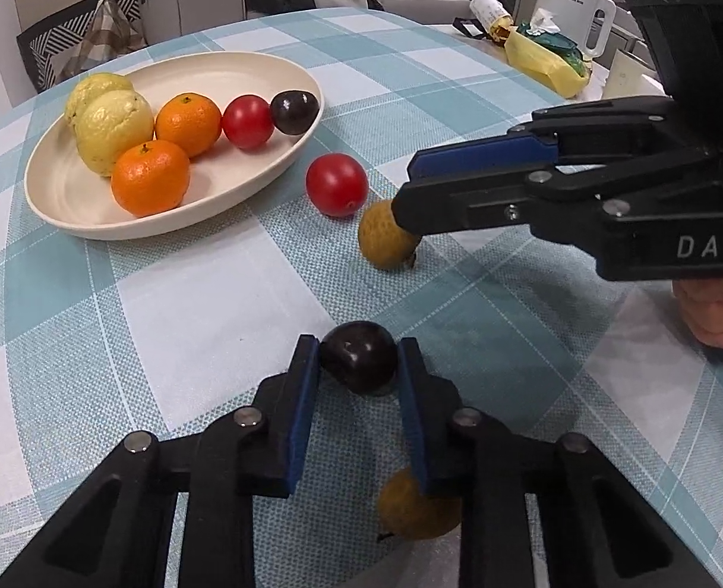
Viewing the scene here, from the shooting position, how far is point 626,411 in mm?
129

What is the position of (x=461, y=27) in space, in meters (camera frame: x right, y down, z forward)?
(0.231, -0.588, 0.638)

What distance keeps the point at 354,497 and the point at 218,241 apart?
0.124 m

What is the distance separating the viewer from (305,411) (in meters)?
0.093

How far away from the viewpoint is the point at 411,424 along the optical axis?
0.304ft

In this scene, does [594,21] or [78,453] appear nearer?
[78,453]

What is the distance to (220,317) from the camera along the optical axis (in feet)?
0.460

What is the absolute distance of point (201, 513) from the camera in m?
0.054

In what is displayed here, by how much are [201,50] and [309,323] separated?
34.2 cm

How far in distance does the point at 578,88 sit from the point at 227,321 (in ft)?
2.221

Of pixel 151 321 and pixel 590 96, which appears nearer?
pixel 151 321

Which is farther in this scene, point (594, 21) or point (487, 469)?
point (594, 21)

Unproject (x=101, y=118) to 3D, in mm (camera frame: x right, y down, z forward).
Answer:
(-134, -85, 136)

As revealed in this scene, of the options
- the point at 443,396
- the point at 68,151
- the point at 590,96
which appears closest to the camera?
the point at 443,396

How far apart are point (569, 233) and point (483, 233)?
98mm

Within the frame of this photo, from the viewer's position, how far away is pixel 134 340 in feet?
0.423

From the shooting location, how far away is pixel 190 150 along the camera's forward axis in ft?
0.567

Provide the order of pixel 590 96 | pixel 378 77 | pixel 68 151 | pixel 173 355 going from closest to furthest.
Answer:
1. pixel 173 355
2. pixel 68 151
3. pixel 378 77
4. pixel 590 96

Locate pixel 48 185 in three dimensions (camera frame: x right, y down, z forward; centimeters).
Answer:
(-19.2, -5.9, 15.4)

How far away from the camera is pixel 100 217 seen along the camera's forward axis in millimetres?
157

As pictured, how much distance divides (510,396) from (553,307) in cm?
5.4

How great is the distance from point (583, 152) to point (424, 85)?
0.631ft

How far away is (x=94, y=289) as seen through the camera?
0.138m
